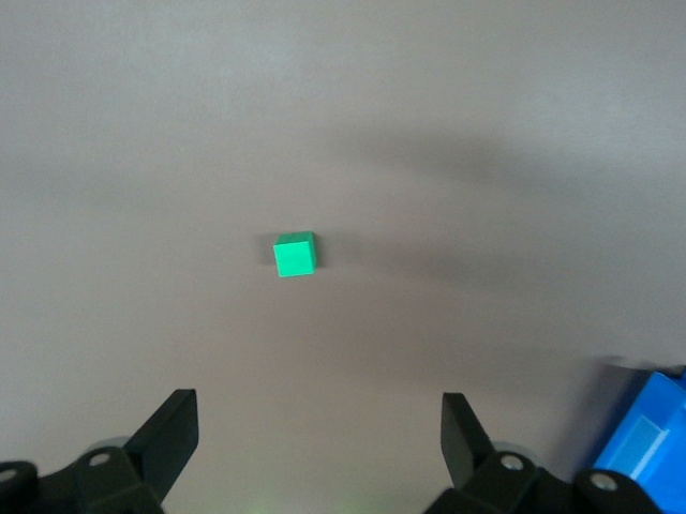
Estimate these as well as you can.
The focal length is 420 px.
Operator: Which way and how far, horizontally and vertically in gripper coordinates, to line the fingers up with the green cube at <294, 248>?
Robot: left by 4.1cm; up by 5.3cm
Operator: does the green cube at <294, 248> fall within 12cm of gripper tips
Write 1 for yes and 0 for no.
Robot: 0
